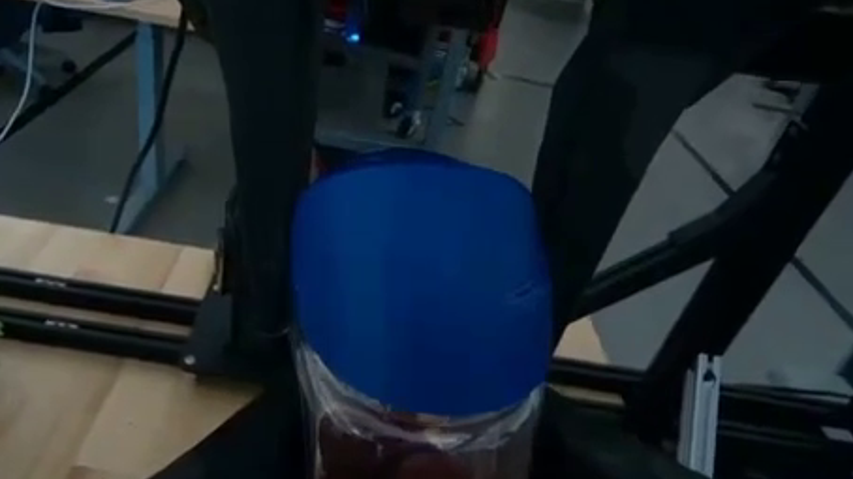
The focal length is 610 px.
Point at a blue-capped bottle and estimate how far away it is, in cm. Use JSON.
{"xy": [418, 258], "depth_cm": 8.1}
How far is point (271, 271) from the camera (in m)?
0.11
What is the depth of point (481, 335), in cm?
8.0
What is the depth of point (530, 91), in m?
4.28
